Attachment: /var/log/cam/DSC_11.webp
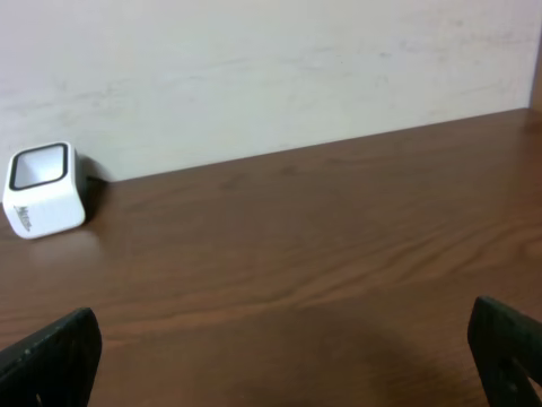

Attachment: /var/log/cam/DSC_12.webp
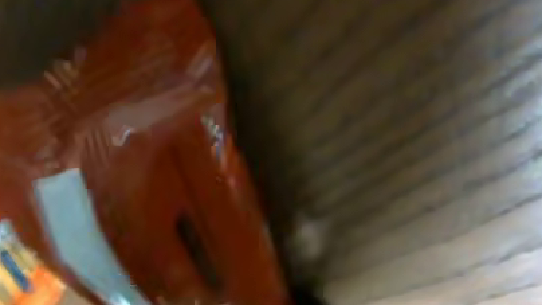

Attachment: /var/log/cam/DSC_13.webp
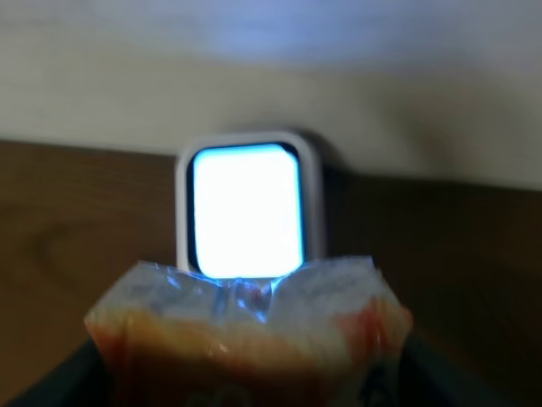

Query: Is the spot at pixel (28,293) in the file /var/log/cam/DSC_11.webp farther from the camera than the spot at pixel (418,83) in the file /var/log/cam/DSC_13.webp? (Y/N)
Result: Y
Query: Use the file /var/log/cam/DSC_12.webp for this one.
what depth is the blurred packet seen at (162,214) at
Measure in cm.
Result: 5.8 cm
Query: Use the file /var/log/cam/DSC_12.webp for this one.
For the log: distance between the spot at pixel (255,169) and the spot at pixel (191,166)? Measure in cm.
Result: 1.8 cm
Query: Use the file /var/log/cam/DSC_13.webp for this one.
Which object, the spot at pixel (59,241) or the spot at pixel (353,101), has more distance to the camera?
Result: the spot at pixel (59,241)
